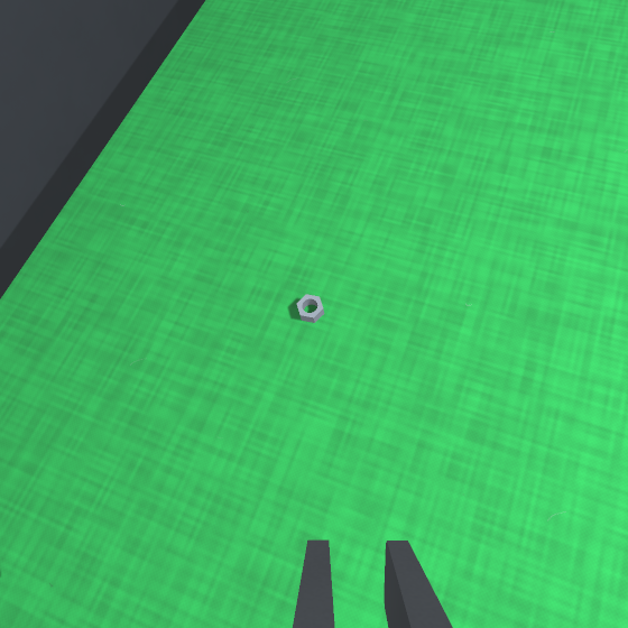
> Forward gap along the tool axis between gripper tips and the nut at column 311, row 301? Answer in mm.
~265 millimetres
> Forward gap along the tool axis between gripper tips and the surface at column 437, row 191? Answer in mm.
~311 millimetres
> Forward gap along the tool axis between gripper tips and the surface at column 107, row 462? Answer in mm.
~224 millimetres
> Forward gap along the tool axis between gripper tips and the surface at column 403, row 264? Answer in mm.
~280 millimetres
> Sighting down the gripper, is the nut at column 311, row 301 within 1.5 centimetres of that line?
no
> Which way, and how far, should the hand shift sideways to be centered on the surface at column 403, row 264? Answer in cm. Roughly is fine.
6 centimetres right
